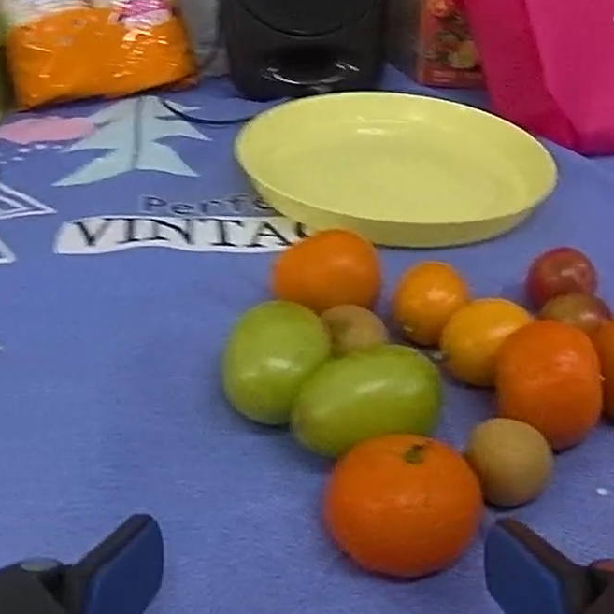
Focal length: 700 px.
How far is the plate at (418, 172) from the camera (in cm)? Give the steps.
Real size ~ 18.2 cm
Edges: (235, 154), (554, 186)
Size in the image = sqrt((554 - 235)**2 + (186 - 154)**2) = 321 px
Distance from the camera = focal length * real size / size in the image = 700 * 18.2 / 321 = 39.7 cm
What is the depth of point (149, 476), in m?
0.21
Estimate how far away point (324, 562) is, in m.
0.19
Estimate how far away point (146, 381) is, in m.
0.25
